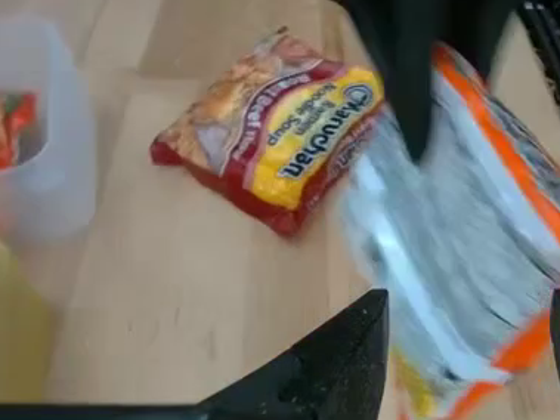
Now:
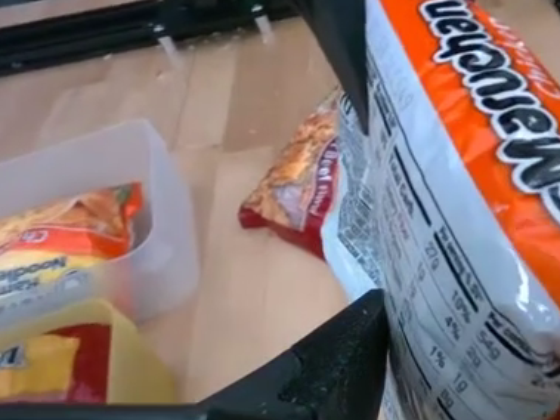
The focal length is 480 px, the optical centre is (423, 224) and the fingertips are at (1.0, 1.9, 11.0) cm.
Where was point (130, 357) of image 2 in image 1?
[0, 285]
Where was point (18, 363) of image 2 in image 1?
out of view
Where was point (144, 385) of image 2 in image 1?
[15, 316]
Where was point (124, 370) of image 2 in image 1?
out of view
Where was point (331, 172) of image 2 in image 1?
[261, 118]
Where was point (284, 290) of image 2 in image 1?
[193, 235]
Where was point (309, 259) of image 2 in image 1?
[225, 206]
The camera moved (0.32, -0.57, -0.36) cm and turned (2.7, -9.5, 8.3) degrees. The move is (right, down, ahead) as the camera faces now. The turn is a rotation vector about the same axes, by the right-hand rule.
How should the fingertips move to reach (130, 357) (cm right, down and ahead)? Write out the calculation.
Same point in image 1: (0, 285)
Lens distortion: small
Corrected for the turn = (0, 285) rotated by (-2.7, 9.5, -8.3) degrees = (134, 348)
Disparity in y = 348 - 357 = -9 px, too small to triangulate
Depth by eye ≈ 24.7 cm
Right of the camera ≈ -15.3 cm
Down from the camera ≈ 6.9 cm
From the fingertips = (right, down, depth) - fingertips = (-15.3, 6.9, 24.7) - (1.0, 1.9, 11.0) = (-16.3, 5.0, 13.7) cm
Between the fingers? no
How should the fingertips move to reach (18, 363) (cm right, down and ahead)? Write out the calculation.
Same point in image 1: out of view, so can't triangulate
Depth by eye ≈ 22.9 cm
Right of the camera ≈ -19.6 cm
Down from the camera ≈ 6.7 cm
From the fingertips = (right, down, depth) - fingertips = (-19.6, 6.7, 22.9) - (1.0, 1.9, 11.0) = (-20.6, 4.8, 11.9) cm
Between the fingers? no
